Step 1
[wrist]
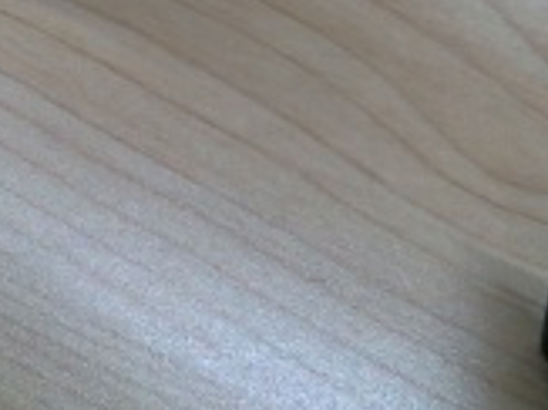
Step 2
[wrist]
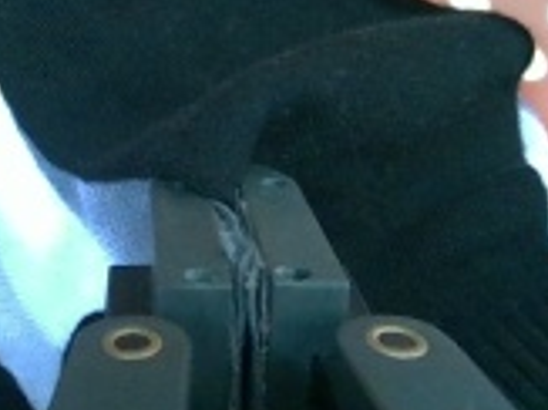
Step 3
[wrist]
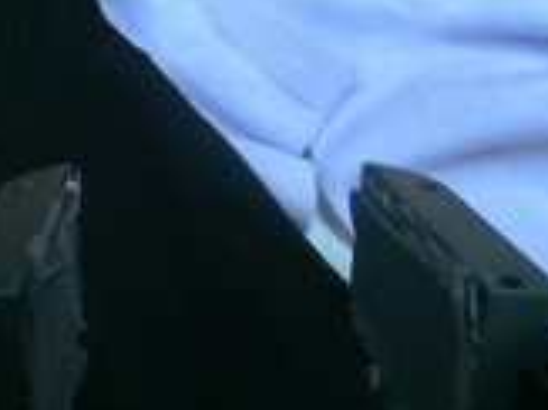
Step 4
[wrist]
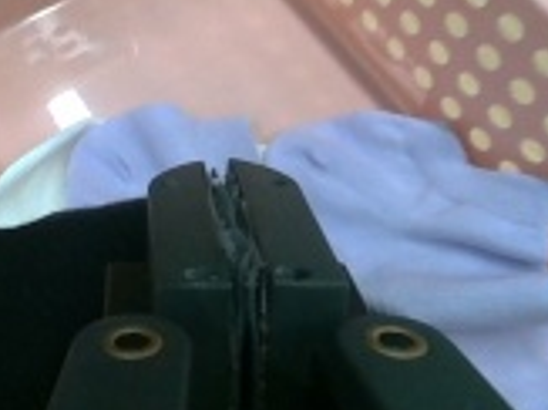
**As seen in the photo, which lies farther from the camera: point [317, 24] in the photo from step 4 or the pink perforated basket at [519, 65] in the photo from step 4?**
point [317, 24] in the photo from step 4

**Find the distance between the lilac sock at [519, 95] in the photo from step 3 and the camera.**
17.4 centimeters

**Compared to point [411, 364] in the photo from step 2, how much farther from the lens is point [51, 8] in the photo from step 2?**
6.9 centimeters

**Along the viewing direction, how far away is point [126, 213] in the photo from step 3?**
15.6 centimeters

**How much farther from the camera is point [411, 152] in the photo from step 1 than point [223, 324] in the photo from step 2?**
3.8 centimeters

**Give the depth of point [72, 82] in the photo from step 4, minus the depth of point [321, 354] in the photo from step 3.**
12.0 centimeters

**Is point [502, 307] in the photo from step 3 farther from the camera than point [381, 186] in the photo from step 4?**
no

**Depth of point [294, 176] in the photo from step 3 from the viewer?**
17.2 centimeters

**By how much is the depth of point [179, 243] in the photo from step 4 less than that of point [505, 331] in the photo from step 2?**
3.1 centimeters

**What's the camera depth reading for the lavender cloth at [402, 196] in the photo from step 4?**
26.4 centimeters

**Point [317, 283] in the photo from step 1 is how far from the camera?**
10.6 centimeters

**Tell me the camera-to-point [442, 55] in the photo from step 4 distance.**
26.0 centimeters

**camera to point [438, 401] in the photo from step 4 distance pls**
6.6 centimeters

